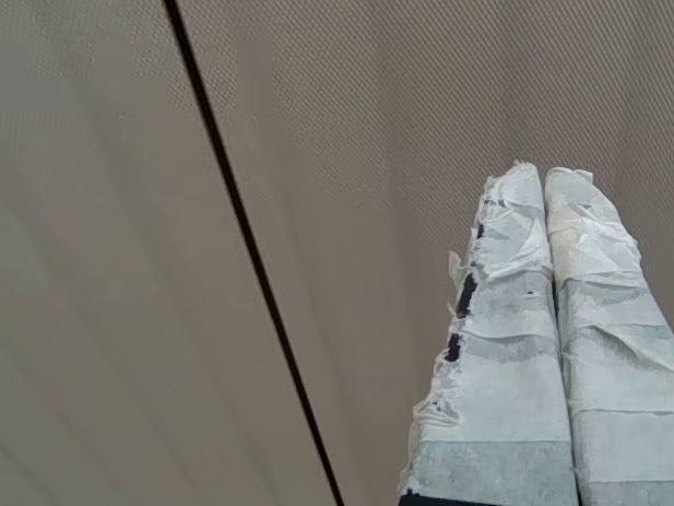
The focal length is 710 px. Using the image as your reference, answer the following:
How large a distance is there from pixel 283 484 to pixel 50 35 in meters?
0.304

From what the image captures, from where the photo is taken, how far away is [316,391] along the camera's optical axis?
379mm

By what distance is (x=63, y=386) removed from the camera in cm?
38.7

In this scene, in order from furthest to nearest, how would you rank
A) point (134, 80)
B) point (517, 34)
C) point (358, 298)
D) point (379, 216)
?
point (358, 298) > point (379, 216) > point (134, 80) > point (517, 34)

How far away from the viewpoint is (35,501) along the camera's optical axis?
479mm

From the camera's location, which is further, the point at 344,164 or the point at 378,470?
the point at 378,470

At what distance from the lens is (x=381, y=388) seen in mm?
371

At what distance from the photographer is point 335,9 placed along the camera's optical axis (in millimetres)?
228

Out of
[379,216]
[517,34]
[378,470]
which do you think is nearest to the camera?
[517,34]

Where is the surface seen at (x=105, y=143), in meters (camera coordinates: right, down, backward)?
(-0.080, -0.039, -0.274)

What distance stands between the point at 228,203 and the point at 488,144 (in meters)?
0.103

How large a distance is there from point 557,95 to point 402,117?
5.6cm

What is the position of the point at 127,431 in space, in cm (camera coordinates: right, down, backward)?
(-10.9, 9.6, -41.6)

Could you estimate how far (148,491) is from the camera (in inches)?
18.37

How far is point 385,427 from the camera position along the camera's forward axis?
0.399 metres

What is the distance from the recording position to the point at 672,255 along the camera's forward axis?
0.289 meters

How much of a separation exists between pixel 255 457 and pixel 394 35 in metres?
0.283

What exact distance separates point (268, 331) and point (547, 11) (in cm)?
19.7

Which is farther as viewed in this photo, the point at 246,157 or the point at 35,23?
the point at 246,157

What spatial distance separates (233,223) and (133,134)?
5.1cm

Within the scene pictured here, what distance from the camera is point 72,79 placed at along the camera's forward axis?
257 millimetres

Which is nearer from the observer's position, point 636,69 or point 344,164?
point 636,69

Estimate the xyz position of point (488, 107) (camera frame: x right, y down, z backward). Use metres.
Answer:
(0.054, -0.052, -0.247)
